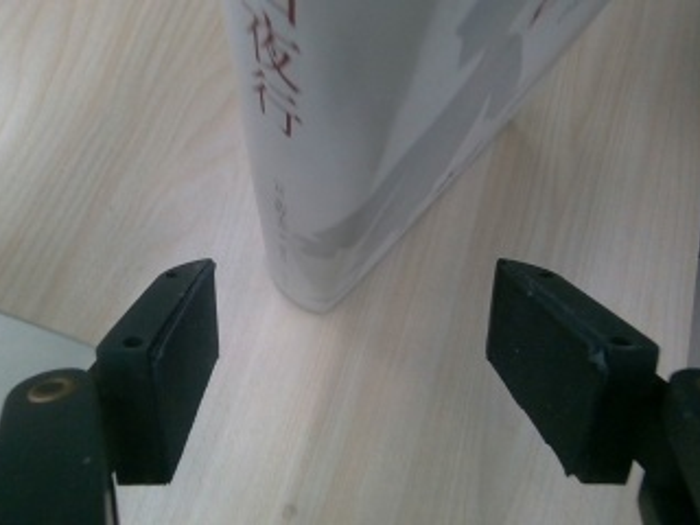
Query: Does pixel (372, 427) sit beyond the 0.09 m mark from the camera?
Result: yes
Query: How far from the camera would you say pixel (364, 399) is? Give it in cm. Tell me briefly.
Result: Along the camera's viewing axis, pixel (364, 399) is 20.9 cm out.
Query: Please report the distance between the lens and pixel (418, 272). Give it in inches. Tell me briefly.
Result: The range from the camera to pixel (418, 272) is 9.0 in.
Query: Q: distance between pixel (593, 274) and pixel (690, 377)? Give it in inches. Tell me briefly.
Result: As the crow flies, pixel (593, 274) to pixel (690, 377) is 7.2 in.
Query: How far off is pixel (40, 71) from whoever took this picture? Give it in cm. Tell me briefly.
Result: The distance between the lens and pixel (40, 71) is 24.4 cm.
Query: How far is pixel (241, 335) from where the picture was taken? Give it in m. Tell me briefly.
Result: In camera coordinates, pixel (241, 335) has a depth of 0.213 m.
